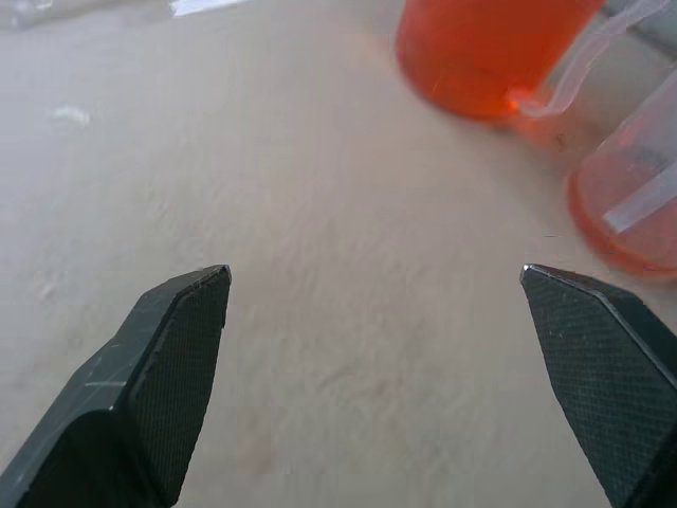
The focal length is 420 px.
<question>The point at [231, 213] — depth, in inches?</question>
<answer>about 6.3 inches</answer>
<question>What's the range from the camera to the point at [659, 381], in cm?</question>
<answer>about 6.1 centimetres</answer>
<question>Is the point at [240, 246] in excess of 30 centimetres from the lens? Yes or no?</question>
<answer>no</answer>
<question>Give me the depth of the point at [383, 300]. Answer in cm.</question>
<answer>about 15.3 centimetres</answer>
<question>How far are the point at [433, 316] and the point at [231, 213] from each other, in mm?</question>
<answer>about 86 millimetres</answer>
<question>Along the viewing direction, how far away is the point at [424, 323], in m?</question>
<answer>about 0.151 metres</answer>
